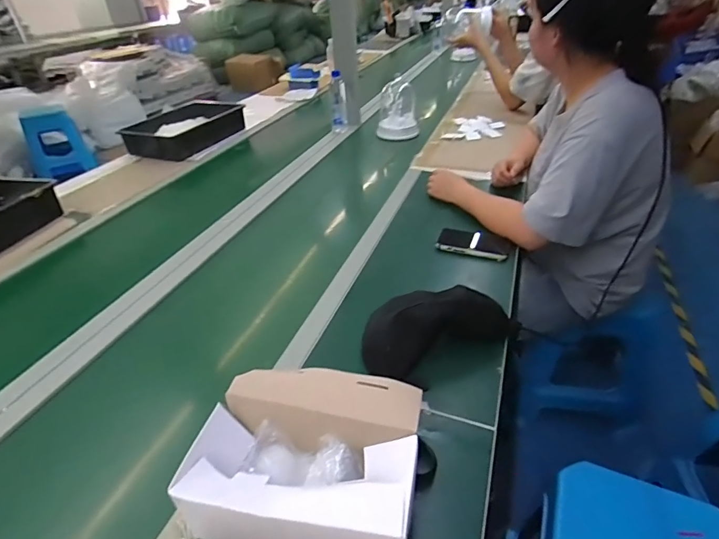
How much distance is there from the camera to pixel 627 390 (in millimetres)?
1318

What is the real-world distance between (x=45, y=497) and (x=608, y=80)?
5.303 ft

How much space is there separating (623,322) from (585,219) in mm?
752

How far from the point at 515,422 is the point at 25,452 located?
1.337 m

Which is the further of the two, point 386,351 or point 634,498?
point 634,498

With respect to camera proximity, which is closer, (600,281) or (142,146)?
(600,281)

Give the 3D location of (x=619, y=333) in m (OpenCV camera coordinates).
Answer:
(0.882, 0.216, 1.407)

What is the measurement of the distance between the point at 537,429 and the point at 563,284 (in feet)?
1.825

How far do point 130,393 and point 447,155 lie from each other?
4.372 feet

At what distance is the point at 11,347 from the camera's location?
3.576ft

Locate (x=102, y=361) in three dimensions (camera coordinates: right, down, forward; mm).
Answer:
(-793, 285, 1289)

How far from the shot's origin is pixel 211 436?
46.5 cm

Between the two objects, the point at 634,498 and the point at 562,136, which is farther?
the point at 562,136

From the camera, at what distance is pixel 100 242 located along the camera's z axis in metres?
1.193

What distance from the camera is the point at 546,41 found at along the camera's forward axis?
0.873 meters

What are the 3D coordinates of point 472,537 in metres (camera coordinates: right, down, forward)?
(0.125, 0.295, 0.458)

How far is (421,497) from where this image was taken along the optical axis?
491 mm

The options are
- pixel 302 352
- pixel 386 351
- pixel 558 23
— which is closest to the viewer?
pixel 386 351

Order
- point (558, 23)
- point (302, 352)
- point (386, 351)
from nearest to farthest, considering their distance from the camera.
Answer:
point (386, 351), point (302, 352), point (558, 23)

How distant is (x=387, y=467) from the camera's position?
45.1 centimetres

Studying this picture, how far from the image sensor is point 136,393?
138.9 cm

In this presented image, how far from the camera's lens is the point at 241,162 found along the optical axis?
153.7 centimetres

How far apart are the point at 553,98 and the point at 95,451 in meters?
1.642
